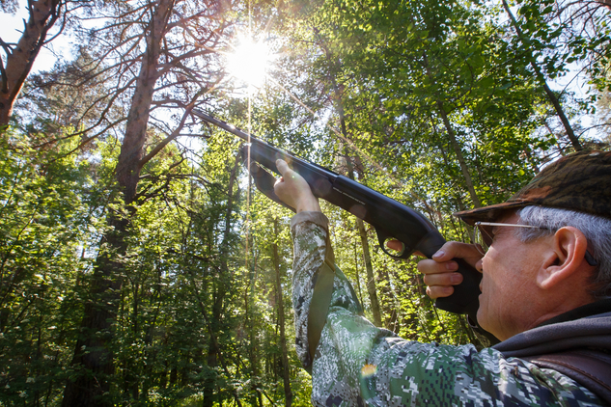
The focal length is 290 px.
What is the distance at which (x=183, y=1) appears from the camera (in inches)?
332

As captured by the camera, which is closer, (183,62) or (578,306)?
(578,306)

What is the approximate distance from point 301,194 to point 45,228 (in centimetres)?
460

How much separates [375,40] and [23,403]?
24.0 feet

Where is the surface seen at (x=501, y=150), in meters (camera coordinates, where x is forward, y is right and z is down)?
(5.40, 3.62, -0.97)

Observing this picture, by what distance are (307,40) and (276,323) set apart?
34.9 ft

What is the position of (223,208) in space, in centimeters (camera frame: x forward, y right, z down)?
(683, -192, 12)

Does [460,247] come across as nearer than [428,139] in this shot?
Yes

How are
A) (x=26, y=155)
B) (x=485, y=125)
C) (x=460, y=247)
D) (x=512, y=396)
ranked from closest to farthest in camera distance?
(x=512, y=396) < (x=460, y=247) < (x=26, y=155) < (x=485, y=125)

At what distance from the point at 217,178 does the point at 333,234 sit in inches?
208

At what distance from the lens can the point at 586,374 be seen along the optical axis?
596 mm

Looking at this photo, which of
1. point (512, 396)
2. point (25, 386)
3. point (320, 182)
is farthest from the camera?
point (25, 386)

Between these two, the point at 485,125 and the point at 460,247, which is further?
the point at 485,125

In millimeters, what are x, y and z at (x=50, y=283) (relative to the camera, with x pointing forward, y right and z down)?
(4189, -3668, 1145)

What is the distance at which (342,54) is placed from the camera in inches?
219

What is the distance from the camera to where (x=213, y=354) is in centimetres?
846

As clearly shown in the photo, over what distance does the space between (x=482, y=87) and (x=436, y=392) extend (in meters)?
3.97

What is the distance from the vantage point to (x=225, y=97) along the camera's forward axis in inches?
349

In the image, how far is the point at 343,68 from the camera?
5.99m

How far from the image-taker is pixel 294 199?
159 cm

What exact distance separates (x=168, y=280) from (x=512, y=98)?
20.8 ft

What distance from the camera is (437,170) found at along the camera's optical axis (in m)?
5.77

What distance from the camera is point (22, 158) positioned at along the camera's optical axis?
14.2 ft
